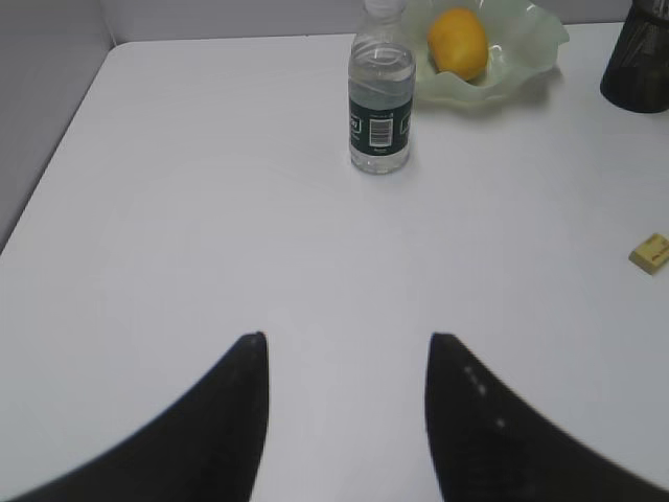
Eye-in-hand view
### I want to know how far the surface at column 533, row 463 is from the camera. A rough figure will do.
7 centimetres.

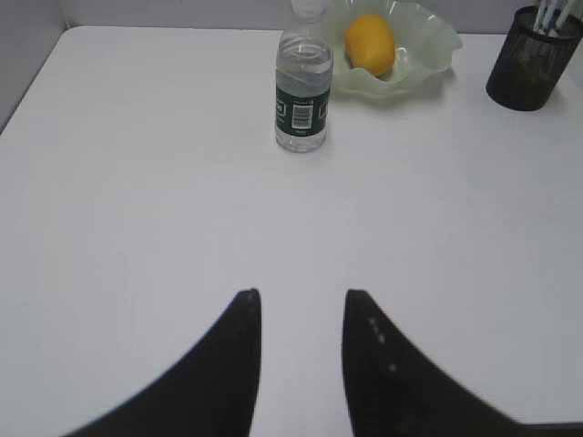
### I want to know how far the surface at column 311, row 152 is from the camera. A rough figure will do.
51 centimetres.

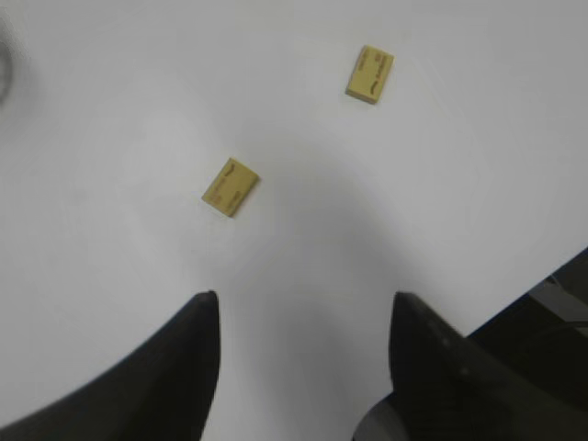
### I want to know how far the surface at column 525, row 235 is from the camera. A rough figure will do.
31 centimetres.

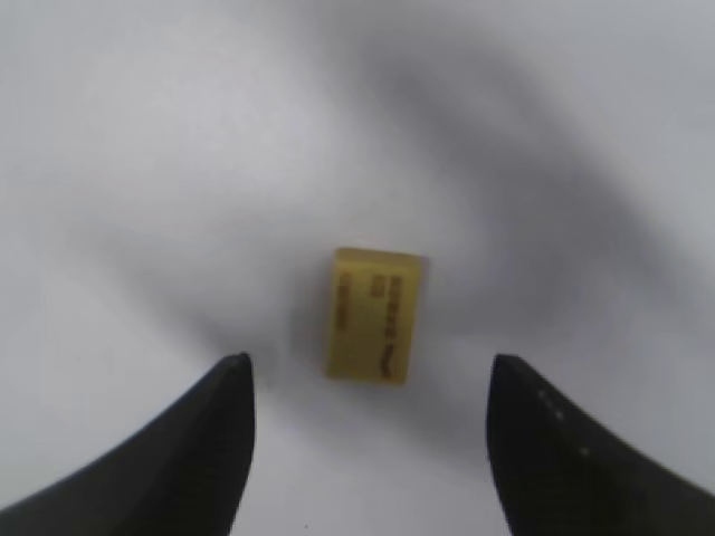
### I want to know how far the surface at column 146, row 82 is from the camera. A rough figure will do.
13 centimetres.

